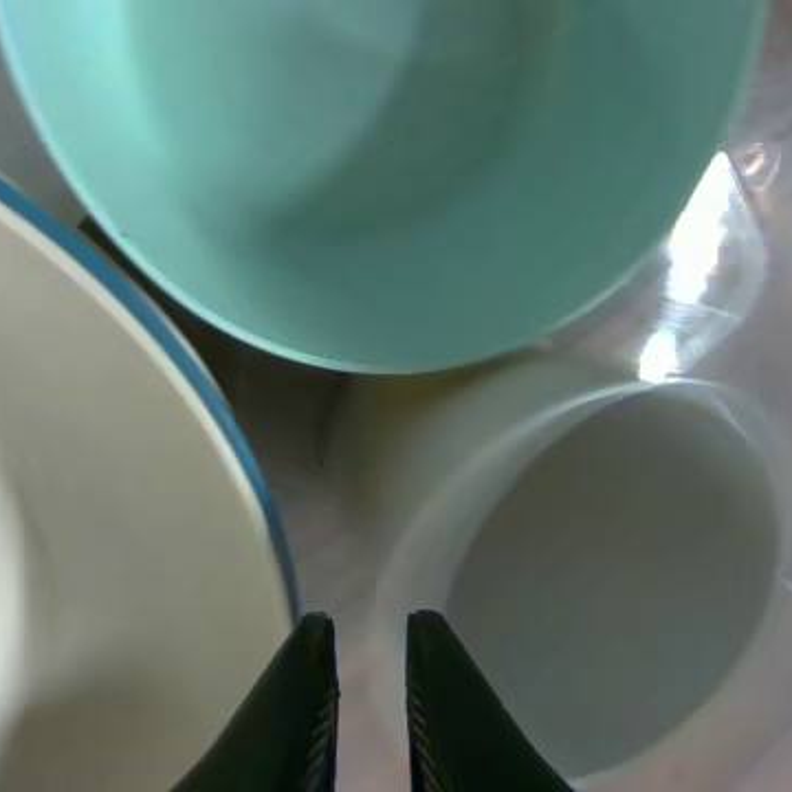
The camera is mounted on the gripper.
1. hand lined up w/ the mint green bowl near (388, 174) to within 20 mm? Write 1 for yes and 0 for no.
0
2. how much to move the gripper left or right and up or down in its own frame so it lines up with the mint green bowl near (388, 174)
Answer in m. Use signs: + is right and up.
(0.003, 0.048)
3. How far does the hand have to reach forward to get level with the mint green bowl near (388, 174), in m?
0.085
